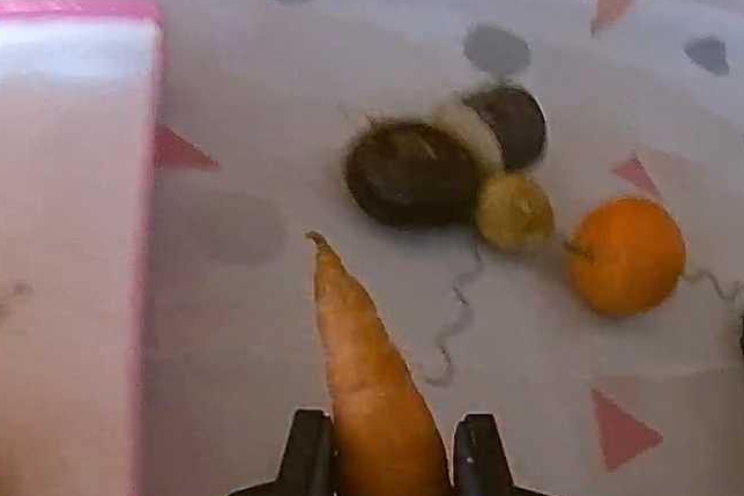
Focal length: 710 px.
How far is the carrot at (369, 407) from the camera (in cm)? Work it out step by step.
Real span ≈ 1.6 cm
Endpoints: (328, 413), (426, 401)
Span in pixels = sqrt((426 - 328)^2 + (413 - 401)^2) = 99 px
Distance from the camera = focal length * real span / span in pixels = 710 * 1.6 / 99 = 11.5 cm
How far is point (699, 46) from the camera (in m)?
0.353
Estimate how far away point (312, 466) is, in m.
0.099
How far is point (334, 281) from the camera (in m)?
0.131
